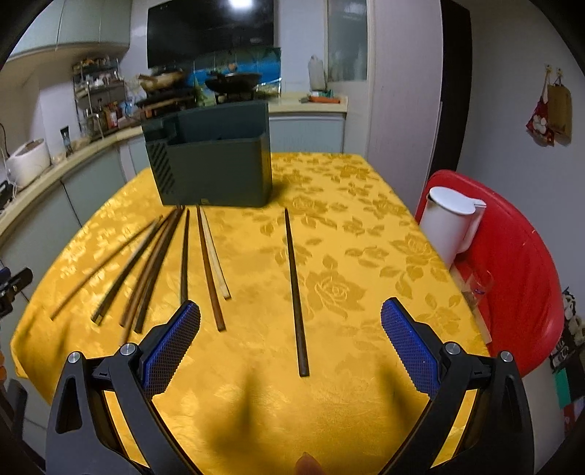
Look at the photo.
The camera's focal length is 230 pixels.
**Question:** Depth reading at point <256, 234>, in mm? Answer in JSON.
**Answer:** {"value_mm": 304}

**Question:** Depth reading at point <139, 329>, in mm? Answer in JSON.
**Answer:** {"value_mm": 179}

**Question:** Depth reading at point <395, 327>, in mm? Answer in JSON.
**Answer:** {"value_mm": 91}

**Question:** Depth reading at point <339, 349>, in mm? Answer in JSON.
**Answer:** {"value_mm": 175}

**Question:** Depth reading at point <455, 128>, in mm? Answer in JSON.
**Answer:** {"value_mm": 1362}

